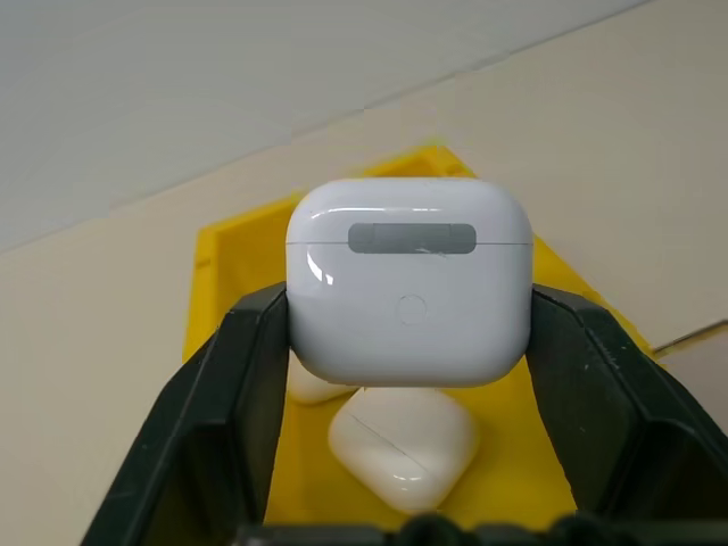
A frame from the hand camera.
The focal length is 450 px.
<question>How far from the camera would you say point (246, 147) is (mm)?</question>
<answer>Approx. 433 mm</answer>
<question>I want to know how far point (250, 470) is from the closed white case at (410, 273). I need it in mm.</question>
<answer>Approx. 44 mm</answer>
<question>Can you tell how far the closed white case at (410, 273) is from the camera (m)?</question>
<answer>Approx. 0.087 m</answer>
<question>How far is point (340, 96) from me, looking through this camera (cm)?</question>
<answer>Approx. 43.0 cm</answer>
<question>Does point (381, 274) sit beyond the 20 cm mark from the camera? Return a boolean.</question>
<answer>False</answer>
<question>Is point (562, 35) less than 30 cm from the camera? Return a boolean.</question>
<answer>False</answer>
